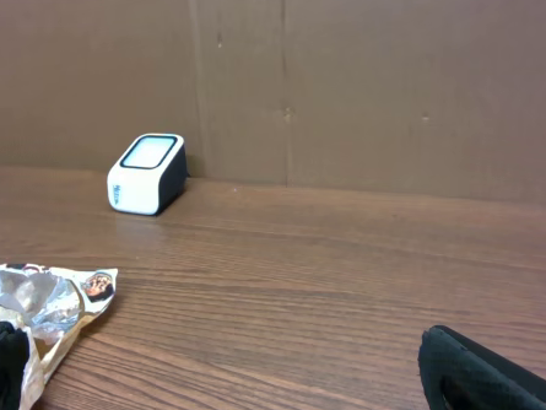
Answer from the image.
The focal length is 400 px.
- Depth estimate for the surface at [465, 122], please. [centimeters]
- around 55.8 centimeters
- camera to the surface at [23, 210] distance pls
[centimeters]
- around 59.9 centimeters
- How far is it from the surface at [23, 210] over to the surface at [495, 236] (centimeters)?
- around 67.1 centimeters
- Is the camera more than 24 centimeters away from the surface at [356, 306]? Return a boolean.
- true
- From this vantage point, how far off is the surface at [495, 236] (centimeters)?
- around 50.6 centimeters
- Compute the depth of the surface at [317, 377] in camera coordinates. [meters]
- around 0.317 meters
